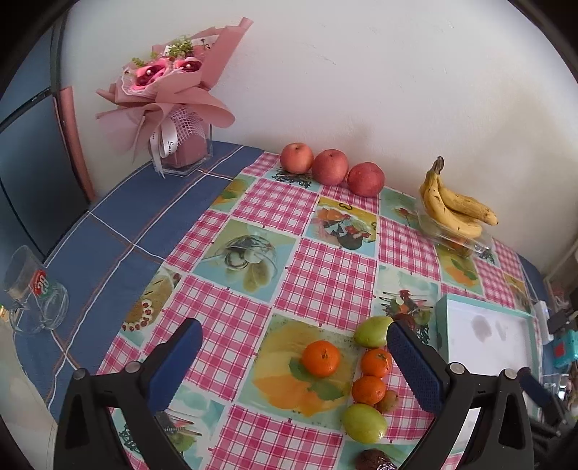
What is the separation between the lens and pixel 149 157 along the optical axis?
0.458m

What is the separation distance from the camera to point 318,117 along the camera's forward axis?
0.429 metres

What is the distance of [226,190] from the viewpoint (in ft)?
1.292

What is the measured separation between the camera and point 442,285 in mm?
306

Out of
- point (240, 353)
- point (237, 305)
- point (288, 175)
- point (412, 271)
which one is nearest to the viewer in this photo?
point (240, 353)

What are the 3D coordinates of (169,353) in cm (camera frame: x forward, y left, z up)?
(7.2, 4.9, -3.9)

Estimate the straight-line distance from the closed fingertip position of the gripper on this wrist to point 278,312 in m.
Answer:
0.134

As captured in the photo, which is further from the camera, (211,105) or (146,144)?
(146,144)

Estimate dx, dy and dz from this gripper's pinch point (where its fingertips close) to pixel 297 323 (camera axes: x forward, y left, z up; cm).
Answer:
(12.3, -0.5, -4.6)

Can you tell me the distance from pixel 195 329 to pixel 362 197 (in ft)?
1.391

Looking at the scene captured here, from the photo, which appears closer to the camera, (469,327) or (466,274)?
(469,327)

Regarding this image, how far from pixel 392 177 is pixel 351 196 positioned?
5.29 inches

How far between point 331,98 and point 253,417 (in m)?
0.558

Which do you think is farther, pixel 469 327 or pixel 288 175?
pixel 288 175

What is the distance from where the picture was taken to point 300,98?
40.8cm

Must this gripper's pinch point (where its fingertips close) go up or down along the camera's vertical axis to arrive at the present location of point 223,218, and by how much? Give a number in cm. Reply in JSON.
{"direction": "up", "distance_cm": 9.5}

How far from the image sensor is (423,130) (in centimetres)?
36.1

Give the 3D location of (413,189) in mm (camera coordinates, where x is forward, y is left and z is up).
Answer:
(465, -293, 157)

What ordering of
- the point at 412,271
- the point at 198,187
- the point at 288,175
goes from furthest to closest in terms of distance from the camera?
the point at 288,175 → the point at 198,187 → the point at 412,271

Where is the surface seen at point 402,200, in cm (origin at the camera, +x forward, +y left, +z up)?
(45.7, -25.5, 12.6)

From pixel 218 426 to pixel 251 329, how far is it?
12.1cm

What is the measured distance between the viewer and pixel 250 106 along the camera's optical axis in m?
0.449

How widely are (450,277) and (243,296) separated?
0.342 meters

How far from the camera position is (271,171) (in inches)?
17.76

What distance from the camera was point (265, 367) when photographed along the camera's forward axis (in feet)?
0.711

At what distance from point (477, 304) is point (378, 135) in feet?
1.286

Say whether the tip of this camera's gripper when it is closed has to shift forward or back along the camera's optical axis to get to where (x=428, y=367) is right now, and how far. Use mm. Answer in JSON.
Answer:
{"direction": "back", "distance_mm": 66}
